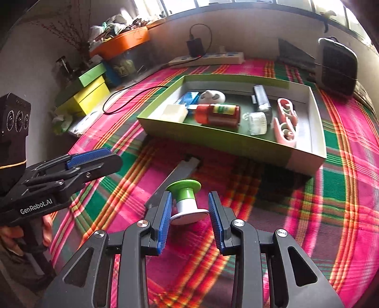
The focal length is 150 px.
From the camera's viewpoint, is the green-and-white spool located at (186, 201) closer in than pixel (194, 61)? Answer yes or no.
yes
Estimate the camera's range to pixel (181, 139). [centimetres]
Pixel (181, 139) sits about 19.2 centimetres away.
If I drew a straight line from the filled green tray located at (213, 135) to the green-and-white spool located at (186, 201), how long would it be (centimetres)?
Just about 7.5 centimetres.
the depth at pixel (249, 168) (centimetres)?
Around 14.6 centimetres.
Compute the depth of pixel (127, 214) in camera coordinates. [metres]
0.150 metres from the camera.
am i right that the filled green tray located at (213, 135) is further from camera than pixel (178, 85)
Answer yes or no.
no
